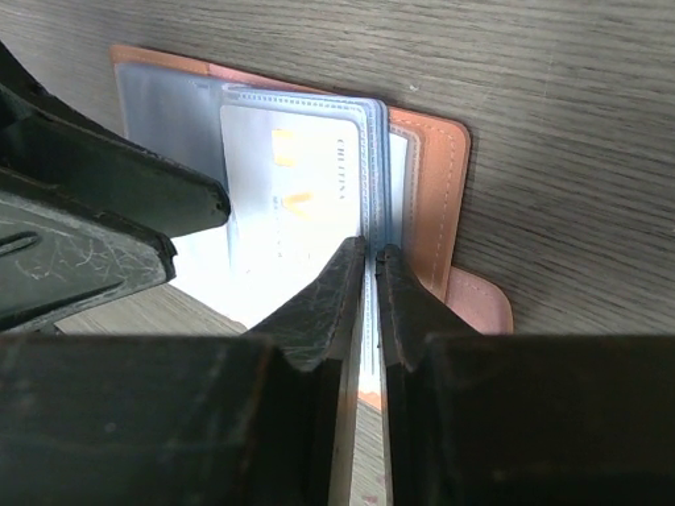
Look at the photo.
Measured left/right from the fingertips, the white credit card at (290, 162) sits 1 inch left.
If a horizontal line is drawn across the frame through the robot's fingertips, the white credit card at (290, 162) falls above it.
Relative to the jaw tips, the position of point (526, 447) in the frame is lower.
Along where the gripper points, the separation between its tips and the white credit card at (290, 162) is 1 inch.
